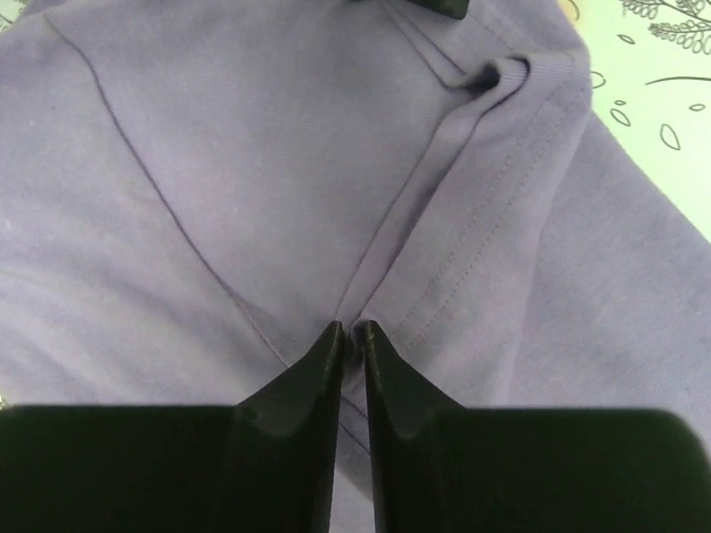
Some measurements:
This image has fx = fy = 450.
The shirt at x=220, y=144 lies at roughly 0.15 m from the camera.
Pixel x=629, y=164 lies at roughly 0.14 m from the camera.
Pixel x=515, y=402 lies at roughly 0.15 m from the camera.
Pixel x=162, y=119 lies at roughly 0.15 m from the camera.
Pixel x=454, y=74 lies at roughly 0.14 m from the camera.
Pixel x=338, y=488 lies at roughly 0.16 m from the camera.
